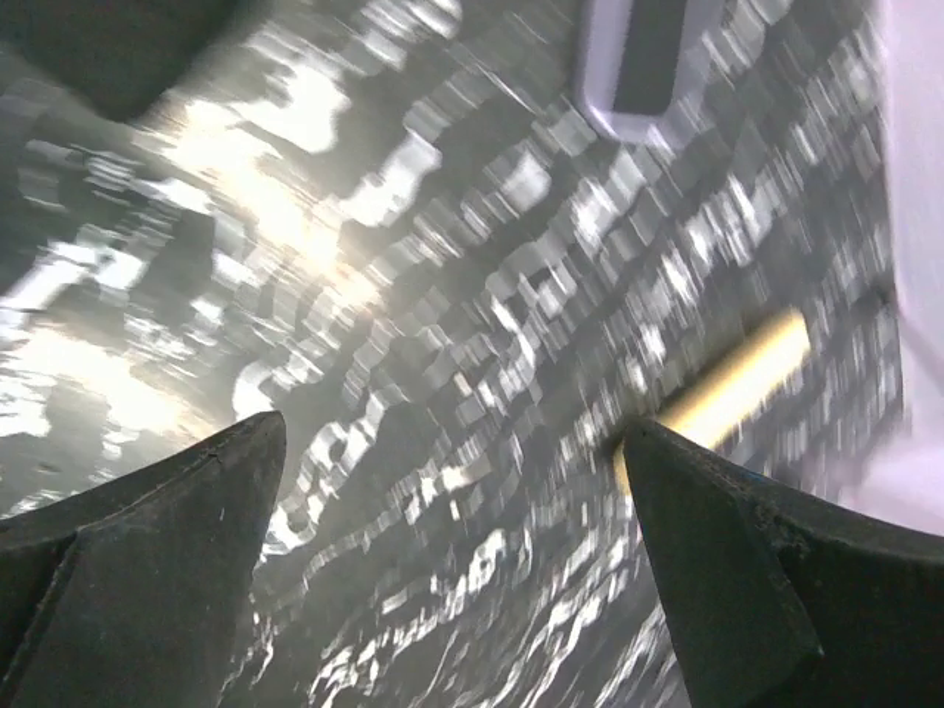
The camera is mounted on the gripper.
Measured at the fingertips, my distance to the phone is 27.4 cm.
